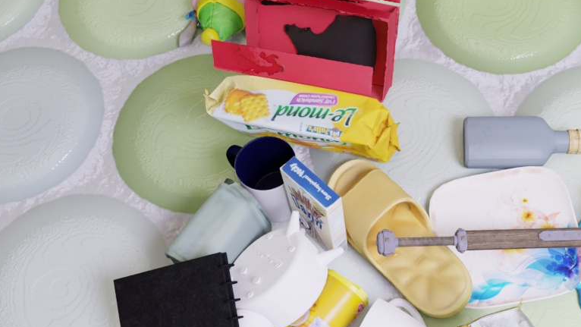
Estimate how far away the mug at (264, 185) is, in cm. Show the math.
Opposite edges: (271, 136), (271, 223)
Physical size ≈ 11.5 cm
Apparent size = 223 − 136 = 87 px
Focal length ≈ 700 px
Distance from the camera = focal length × physical size ÷ apparent size = 700 × 11.5 ÷ 87 = 92.5 cm
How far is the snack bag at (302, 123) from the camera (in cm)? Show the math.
Opposite edges: (204, 95), (398, 136)
Physical size ≈ 26.0 cm
Apparent size = √((398 − 204)² + (136 − 95)²) = 198 px
Distance from the camera = focal length × physical size ÷ apparent size = 700 × 26.0 ÷ 198 = 91.9 cm
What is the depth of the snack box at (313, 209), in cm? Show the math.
Opposite edges: (285, 163), (345, 245)
Physical size ≈ 12.7 cm
Apparent size = √((345 − 285)² + (245 − 163)²) = 102 px
Distance from the camera = focal length × physical size ÷ apparent size = 700 × 12.7 ÷ 102 = 87.2 cm
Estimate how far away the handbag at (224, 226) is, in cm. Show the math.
Opposite edges: (241, 184), (173, 261)
Physical size ≈ 13.0 cm
Apparent size = √((241 − 173)² + (261 − 184)²) = 103 px
Distance from the camera = focal length × physical size ÷ apparent size = 700 × 13.0 ÷ 103 = 88.3 cm
